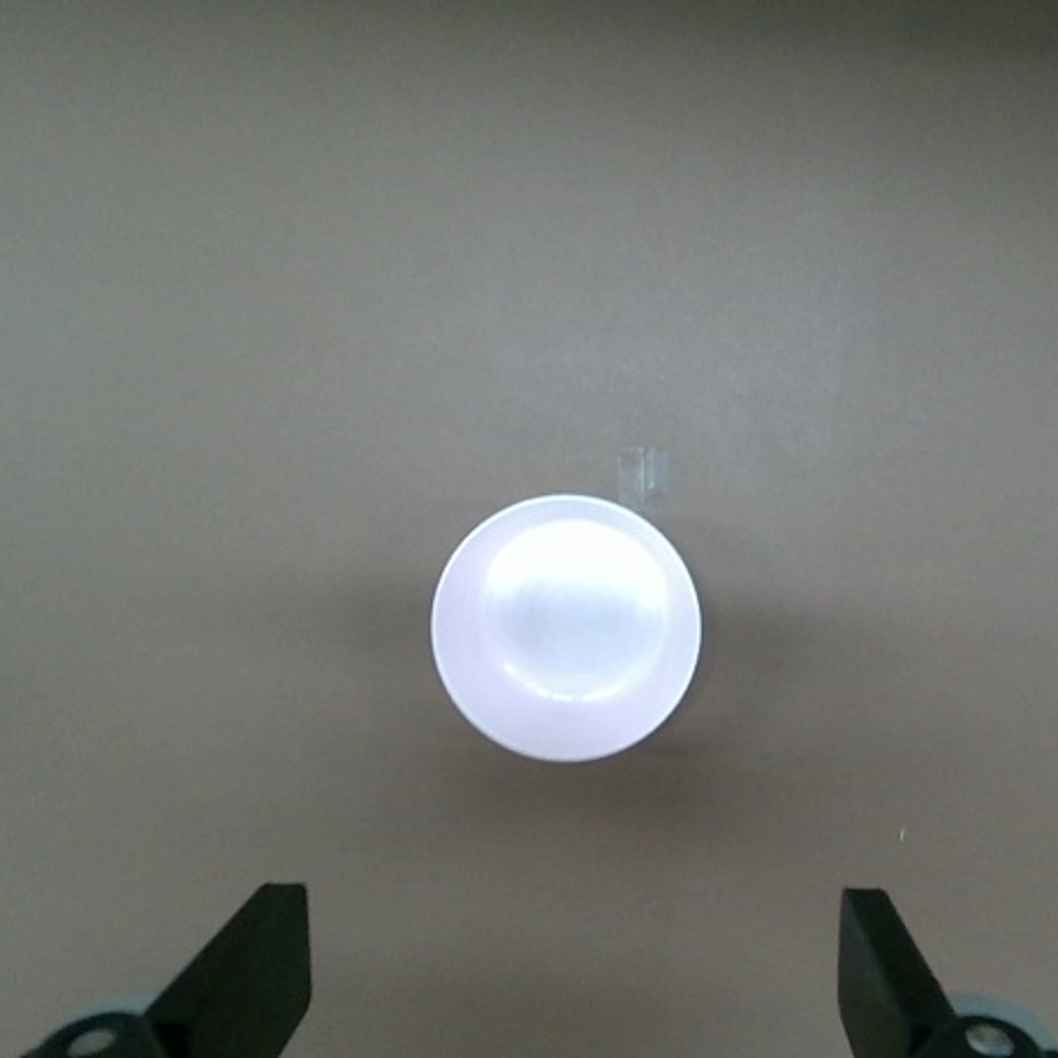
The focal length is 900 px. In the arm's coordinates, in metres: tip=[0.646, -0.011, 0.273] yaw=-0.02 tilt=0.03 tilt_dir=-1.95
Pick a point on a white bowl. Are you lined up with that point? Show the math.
White bowl: pixel (568, 603)
Where the gripper would land: (620, 624)
Gap right in the image ≈ -0.025 m
Gap up in the image ≈ 0.010 m
Image right, in the arm's axes = (cos(yaw), sin(yaw)) = (cos(-0.02), sin(-0.02)) = (1.000, -0.020)
Image up, in the arm's axes = (-sin(yaw), cos(yaw)) = (0.020, 1.000)
Move = gap right · image right + gap up · image up = -0.025 · (1.000, -0.020) + 0.010 · (0.020, 1.000) = (-0.025, 0.011) m
New position = tip + move = (0.646, -0.011) + (-0.025, 0.011) = (0.621, 0.000) m
Length of the move = √((-0.025)² + 0.011²) = 0.027 m
Lined up (within 0.02 m)? 0.027 ≥ 0.02, so no
